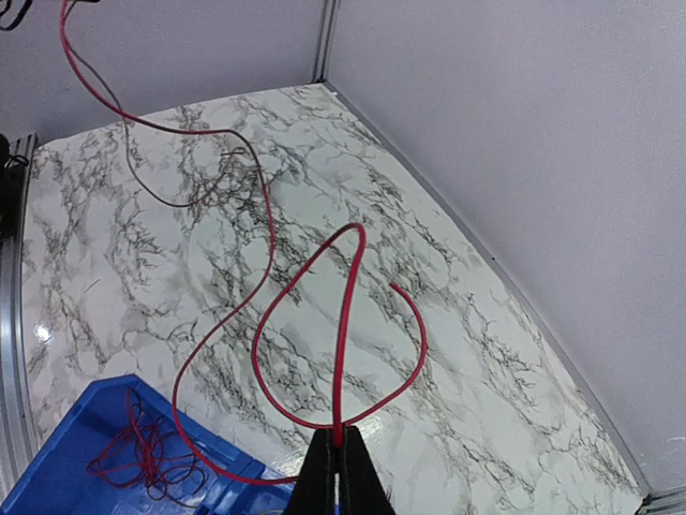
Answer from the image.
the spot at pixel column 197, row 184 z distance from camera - 0.587 m
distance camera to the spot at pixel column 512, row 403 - 0.435 m
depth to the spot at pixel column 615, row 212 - 0.384 m
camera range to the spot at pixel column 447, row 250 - 0.584 m
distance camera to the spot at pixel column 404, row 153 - 0.733 m
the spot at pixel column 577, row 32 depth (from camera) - 0.343 m
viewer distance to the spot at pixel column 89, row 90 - 0.626 m
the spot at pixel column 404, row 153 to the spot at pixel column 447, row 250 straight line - 0.252 m
